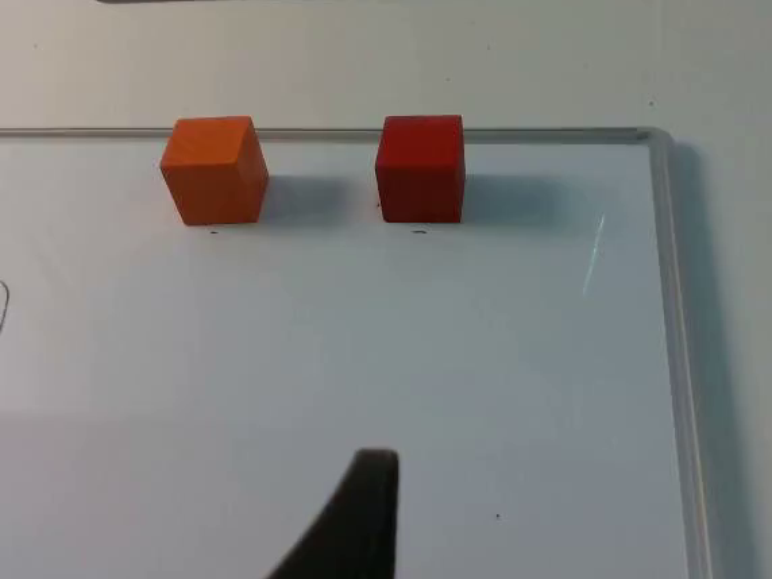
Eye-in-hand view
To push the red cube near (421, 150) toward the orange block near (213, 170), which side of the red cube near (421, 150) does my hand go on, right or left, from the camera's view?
Right.
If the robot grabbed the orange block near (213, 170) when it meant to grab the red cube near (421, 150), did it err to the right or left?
Left.
